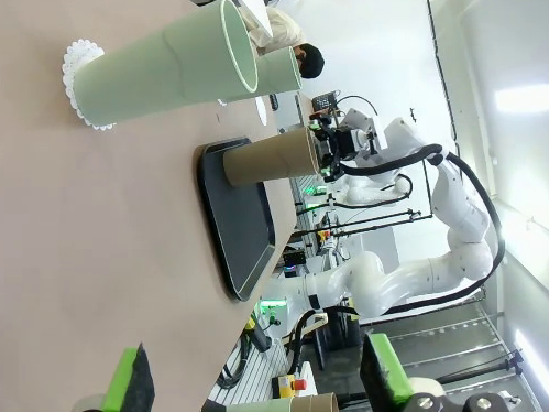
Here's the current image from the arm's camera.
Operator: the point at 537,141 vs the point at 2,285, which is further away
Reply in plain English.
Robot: I think the point at 537,141.
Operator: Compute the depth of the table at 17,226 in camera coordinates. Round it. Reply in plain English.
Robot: About 24 centimetres.
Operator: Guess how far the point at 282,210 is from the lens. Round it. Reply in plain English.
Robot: 117 centimetres or so.
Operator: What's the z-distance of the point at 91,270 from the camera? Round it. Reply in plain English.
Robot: Its depth is about 31 centimetres.
